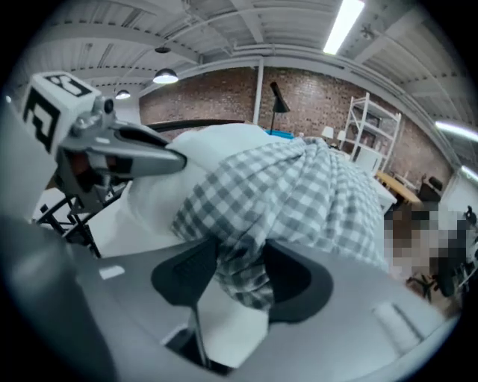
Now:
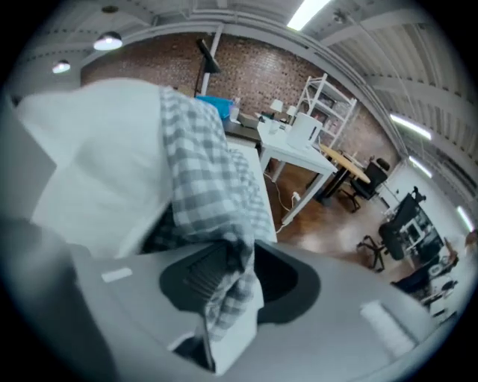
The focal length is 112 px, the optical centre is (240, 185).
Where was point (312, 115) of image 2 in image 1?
[362, 137]
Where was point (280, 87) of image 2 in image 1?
[326, 112]
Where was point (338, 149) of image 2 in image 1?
[390, 171]
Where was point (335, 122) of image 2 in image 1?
[385, 142]
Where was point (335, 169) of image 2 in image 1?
[394, 200]
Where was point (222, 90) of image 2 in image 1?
[272, 120]
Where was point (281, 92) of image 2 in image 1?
[328, 116]
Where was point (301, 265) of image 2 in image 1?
on the gripper
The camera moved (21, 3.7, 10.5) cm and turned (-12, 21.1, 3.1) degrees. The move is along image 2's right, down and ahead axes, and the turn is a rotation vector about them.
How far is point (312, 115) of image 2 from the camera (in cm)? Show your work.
Match in image 1: (362, 137)
Lens distortion: too large to triangulate
Depth by eye ≈ 218.9 cm
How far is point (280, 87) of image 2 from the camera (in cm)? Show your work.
Match in image 1: (326, 112)
Lens distortion: too large to triangulate
Depth by eye ≈ 194.1 cm
